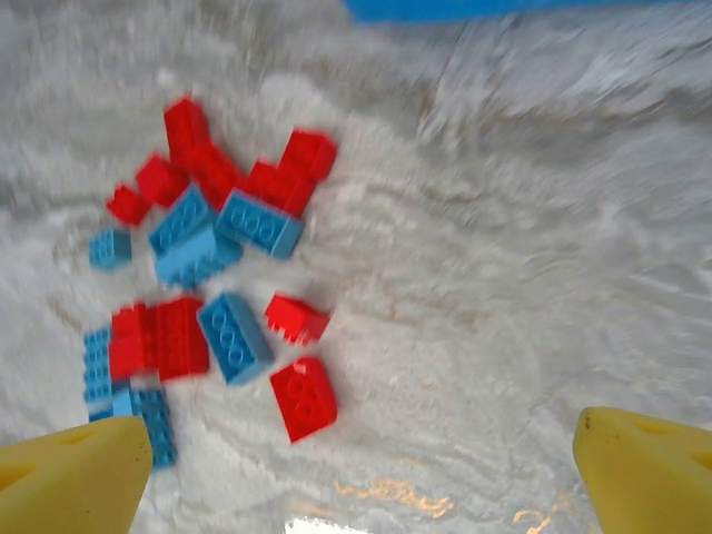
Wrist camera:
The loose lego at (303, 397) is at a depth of 28.1 centimetres.
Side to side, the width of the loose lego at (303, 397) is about 3.6 centimetres.
